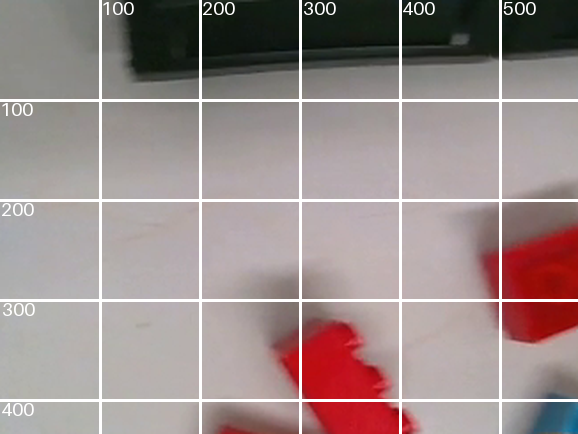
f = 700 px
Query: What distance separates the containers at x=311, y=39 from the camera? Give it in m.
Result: 0.215
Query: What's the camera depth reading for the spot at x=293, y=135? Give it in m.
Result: 0.245
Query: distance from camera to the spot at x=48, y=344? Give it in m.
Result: 0.225
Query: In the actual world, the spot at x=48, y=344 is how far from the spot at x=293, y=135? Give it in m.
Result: 0.107
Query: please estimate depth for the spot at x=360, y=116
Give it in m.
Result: 0.250
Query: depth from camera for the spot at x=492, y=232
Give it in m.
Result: 0.255
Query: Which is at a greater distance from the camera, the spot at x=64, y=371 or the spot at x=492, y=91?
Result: spot at x=492, y=91
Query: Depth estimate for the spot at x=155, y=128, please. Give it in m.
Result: 0.237
